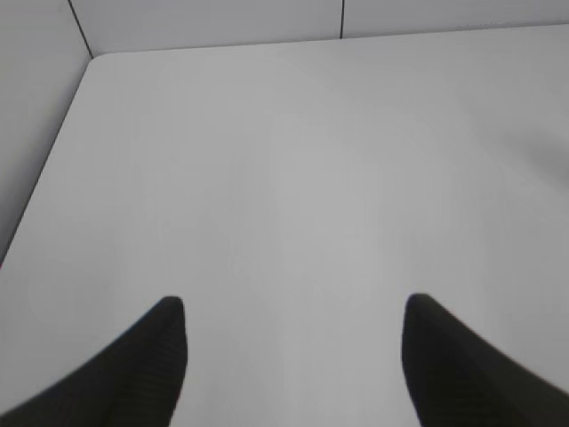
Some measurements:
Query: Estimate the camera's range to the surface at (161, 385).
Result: Approx. 0.100 metres
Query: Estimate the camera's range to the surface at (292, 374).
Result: Approx. 0.346 metres
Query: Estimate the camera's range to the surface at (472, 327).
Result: Approx. 0.364 metres
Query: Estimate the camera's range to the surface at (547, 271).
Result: Approx. 0.396 metres
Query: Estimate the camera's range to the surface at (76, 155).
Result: Approx. 0.535 metres
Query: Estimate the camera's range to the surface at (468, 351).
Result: Approx. 0.087 metres
